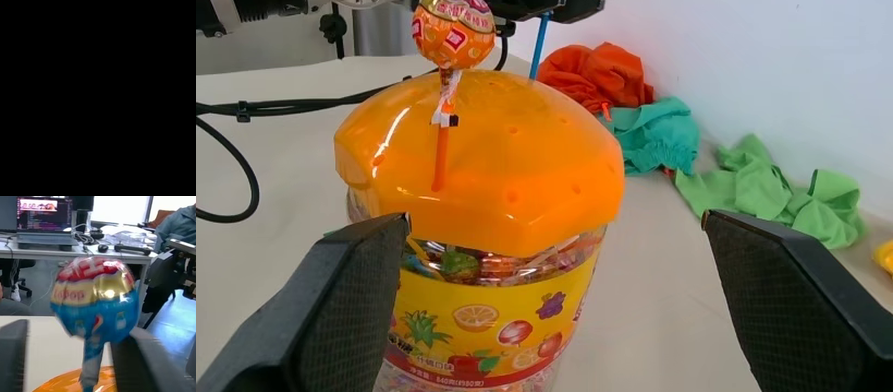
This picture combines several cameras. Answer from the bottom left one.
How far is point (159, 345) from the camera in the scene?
0.088m

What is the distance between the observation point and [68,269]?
0.321 feet

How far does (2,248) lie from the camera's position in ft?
4.187

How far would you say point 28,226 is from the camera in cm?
146.5

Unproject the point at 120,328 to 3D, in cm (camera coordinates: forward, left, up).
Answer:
(8.3, -0.6, -1.0)

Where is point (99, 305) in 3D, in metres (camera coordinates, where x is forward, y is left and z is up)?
(0.083, 0.000, -0.003)

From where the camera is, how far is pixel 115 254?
152.5 centimetres

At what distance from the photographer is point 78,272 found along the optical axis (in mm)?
95

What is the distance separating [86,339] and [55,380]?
8.8 centimetres

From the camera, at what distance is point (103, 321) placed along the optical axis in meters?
0.080

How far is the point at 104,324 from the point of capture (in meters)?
0.080

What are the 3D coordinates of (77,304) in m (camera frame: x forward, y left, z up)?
(0.084, 0.006, -0.003)

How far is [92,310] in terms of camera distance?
3.20 inches
